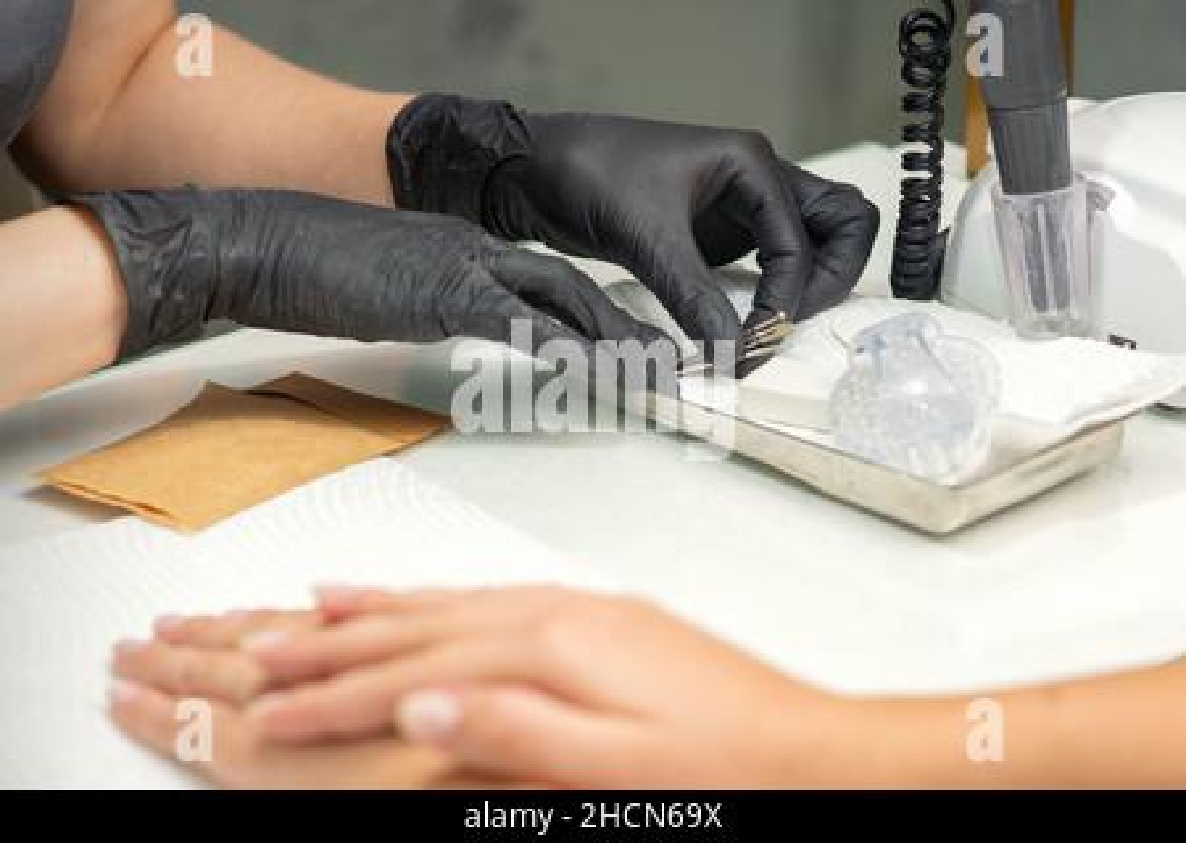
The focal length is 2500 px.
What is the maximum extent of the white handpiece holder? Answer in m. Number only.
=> 0.051
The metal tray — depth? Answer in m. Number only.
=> 0.782
